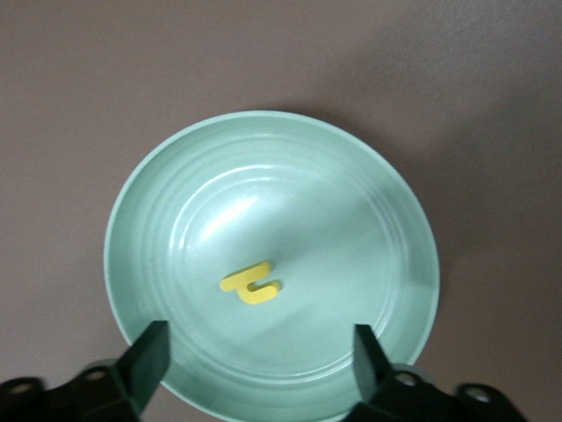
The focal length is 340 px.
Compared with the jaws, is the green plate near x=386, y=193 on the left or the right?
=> It's right for the green plate.
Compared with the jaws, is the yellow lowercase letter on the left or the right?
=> It's left for the yellow lowercase letter.
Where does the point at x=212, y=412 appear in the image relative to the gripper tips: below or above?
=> The point at x=212, y=412 appears below the gripper tips in the image.
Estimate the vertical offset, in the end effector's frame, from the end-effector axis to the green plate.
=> 7 cm up in the wrist view.
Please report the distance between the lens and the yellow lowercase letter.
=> I'd say 22 cm.
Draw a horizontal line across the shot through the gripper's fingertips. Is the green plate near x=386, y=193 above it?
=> Yes.
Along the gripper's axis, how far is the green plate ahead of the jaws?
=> 3 cm forward.
